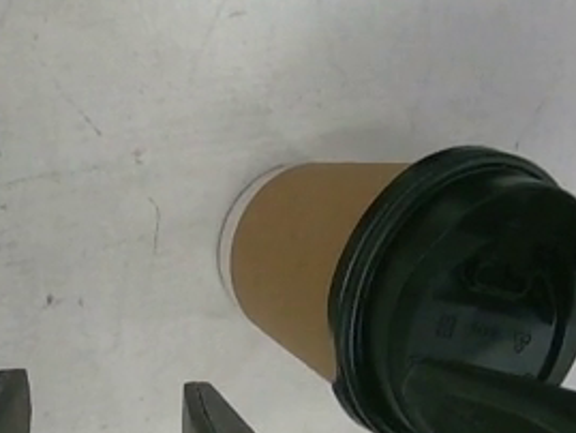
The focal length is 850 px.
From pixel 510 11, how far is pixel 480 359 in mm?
175

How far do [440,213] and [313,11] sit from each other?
115mm

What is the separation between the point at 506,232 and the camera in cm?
23.6

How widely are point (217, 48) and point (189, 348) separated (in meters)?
0.11

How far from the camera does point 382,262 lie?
228 millimetres

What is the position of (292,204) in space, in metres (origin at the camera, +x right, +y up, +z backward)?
(0.001, 0.003, -0.277)

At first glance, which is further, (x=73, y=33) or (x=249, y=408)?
(x=249, y=408)

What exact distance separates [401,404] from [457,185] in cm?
5.9

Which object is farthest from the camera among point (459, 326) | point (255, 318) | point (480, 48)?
point (480, 48)

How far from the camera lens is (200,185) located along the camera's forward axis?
30.1 cm

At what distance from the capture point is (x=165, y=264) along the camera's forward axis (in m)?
0.30

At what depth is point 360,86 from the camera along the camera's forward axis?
1.088 ft

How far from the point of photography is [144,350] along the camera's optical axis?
30.1 centimetres

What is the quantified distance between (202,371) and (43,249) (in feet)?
0.27

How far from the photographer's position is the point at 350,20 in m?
0.32

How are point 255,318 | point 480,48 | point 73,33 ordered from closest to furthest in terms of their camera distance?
1. point 73,33
2. point 255,318
3. point 480,48

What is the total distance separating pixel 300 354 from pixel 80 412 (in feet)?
0.28

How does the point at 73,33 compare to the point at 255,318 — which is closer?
the point at 73,33

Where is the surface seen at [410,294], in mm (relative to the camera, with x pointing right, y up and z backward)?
(30, -20, -225)

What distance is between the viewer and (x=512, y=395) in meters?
0.18

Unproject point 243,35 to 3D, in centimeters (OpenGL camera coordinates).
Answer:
(-1.6, 6.2, -30.0)

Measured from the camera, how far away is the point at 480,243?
0.762 ft
